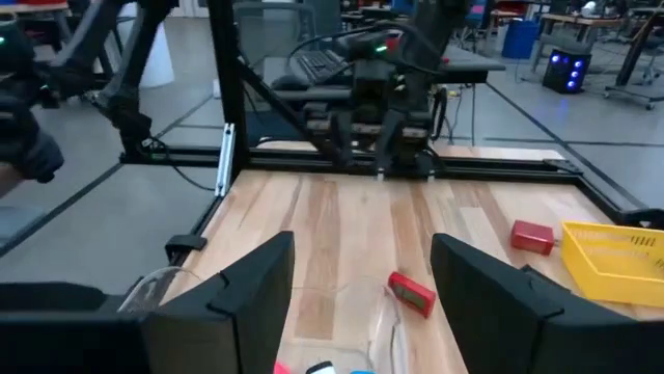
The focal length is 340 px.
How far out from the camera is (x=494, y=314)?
7.2 centimetres

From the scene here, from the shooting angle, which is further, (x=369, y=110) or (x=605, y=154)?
(x=605, y=154)

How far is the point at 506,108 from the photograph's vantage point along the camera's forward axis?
3.905 m

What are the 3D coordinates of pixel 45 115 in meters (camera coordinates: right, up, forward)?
(-2.984, 0.759, 3.474)

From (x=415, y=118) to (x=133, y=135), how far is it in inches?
24.38

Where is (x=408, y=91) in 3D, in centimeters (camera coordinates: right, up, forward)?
(11.0, 13.9, 48.5)

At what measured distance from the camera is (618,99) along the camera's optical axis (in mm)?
4258

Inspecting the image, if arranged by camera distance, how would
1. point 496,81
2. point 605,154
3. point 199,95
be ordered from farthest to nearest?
point 496,81
point 199,95
point 605,154

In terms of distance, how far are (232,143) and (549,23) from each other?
252.44 inches

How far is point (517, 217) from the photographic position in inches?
24.22

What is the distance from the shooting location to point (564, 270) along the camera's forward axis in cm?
50.2

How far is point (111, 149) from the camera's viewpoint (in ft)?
9.223

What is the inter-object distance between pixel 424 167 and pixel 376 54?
0.310 metres

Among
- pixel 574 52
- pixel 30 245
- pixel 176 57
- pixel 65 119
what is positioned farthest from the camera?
pixel 176 57

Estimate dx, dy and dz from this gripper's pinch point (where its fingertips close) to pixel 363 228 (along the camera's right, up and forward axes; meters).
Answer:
(0.045, -0.050, 0.477)

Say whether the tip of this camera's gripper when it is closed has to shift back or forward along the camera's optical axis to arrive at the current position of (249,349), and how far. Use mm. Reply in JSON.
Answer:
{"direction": "back", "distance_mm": 42}

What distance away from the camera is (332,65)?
1.226 m

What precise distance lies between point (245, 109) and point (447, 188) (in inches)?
17.78

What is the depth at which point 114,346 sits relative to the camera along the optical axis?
36 mm

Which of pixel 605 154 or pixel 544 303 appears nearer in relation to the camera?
pixel 544 303

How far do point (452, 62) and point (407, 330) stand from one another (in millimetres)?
940

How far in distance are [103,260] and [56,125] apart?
239.9 cm

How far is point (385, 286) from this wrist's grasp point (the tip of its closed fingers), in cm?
38.9

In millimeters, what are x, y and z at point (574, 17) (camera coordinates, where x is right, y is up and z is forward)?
(3316, 2343, 4559)

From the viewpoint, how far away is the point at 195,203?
7.026ft

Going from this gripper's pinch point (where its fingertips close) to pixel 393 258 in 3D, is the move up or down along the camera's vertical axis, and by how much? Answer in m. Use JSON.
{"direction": "down", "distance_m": 0.089}

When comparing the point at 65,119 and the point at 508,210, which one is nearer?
the point at 508,210
